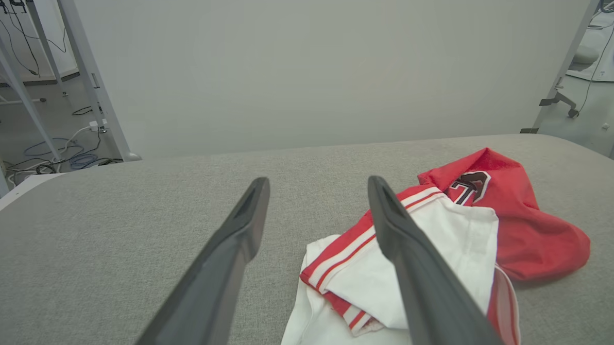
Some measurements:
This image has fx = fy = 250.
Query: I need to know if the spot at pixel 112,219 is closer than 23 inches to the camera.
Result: Yes
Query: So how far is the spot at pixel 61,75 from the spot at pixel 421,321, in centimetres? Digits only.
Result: 306.2
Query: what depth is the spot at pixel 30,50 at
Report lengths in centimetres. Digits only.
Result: 188.9
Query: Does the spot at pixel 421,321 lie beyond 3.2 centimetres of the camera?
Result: Yes
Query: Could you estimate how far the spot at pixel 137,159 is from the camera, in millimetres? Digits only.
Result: 682
